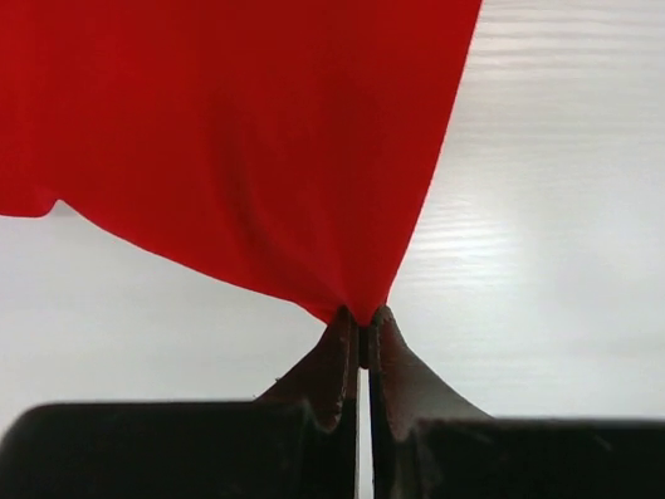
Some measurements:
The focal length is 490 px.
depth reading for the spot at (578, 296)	219 mm
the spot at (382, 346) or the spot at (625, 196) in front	the spot at (382, 346)
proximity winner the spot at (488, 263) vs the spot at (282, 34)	the spot at (282, 34)
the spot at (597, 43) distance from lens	172 mm
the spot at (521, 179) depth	198 mm
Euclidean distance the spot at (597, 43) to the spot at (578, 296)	109 mm
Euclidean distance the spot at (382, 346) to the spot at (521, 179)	125 mm
